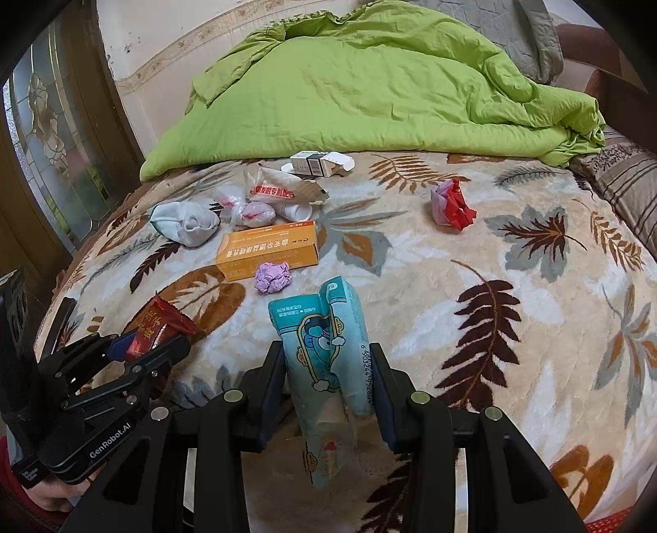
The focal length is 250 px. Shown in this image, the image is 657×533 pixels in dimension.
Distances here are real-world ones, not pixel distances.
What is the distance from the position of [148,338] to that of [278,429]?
11.0 cm

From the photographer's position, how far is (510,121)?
0.336 meters

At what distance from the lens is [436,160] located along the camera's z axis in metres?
0.372

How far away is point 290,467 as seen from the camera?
122mm

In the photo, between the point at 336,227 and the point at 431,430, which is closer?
the point at 431,430

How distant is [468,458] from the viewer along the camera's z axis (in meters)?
0.060

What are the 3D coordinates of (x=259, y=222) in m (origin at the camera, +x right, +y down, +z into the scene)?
(-0.078, -0.073, 0.291)

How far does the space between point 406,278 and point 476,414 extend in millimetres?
150

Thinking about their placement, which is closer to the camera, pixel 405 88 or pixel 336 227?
pixel 336 227

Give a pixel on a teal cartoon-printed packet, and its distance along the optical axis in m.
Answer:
(325,353), 0.112 m

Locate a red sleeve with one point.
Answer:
[25,496]

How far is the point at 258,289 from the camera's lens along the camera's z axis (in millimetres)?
216

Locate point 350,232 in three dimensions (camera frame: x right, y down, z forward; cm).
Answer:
(2.8, -5.6, 27.0)

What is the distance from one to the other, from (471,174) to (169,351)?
1.458ft

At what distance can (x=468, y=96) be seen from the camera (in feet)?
1.257

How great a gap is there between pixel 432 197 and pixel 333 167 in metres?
0.177

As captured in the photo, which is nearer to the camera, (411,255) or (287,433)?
(287,433)

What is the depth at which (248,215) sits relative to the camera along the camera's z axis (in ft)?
0.950

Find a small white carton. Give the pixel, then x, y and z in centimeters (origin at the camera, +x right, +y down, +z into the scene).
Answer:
[318, 163], at (-0.9, -19.0, 36.6)

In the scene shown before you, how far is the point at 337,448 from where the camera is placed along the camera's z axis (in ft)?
0.324
